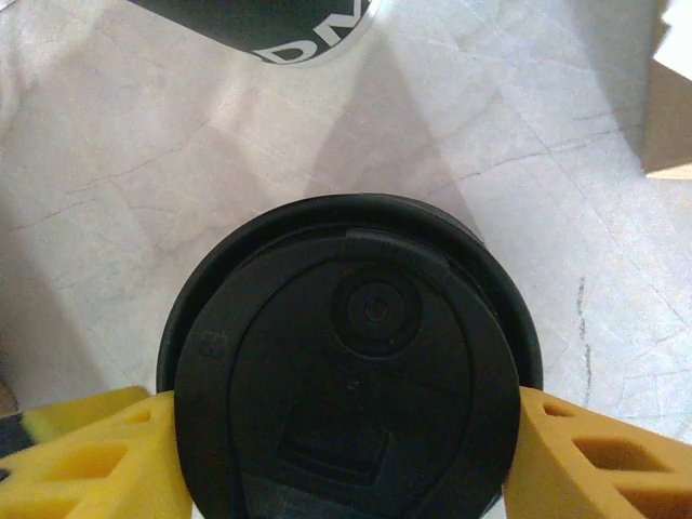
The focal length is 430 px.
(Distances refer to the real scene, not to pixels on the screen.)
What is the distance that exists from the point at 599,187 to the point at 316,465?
119 millimetres

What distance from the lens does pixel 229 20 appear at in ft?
0.35

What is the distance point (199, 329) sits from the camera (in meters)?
0.09

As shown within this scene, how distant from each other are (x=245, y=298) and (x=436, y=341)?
0.04 metres

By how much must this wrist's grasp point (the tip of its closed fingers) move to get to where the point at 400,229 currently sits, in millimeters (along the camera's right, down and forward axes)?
(12, -42, 1)

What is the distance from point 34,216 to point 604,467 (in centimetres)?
25.4

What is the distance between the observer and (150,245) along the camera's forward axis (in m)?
0.19

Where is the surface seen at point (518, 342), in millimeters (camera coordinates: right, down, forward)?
(40, 18, 96)

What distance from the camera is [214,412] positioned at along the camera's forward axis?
85mm

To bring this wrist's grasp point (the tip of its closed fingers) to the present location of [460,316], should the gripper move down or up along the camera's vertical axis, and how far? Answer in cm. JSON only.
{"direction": "up", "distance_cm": 2.4}

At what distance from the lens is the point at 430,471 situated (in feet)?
0.28

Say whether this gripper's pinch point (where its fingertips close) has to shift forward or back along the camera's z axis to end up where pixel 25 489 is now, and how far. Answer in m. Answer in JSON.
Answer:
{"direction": "back", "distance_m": 0.033}

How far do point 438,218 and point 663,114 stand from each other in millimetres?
76

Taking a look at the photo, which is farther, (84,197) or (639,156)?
(84,197)

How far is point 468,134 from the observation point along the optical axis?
14.4 cm

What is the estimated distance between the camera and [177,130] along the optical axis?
0.18 metres

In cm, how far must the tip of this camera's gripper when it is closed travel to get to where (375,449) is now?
1.0

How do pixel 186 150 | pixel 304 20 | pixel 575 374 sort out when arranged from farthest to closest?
pixel 186 150, pixel 575 374, pixel 304 20

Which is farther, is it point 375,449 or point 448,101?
point 448,101

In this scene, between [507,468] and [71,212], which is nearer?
[507,468]

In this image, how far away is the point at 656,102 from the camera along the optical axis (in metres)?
0.12

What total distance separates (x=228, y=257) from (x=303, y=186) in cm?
7.6

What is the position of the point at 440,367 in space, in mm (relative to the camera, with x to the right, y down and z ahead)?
(19, 21, 83)

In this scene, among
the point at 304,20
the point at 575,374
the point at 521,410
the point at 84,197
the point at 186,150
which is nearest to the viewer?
the point at 521,410

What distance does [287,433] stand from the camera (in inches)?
3.35

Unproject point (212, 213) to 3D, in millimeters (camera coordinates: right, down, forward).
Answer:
(-55, -20, 180)

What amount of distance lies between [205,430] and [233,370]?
0.01 m
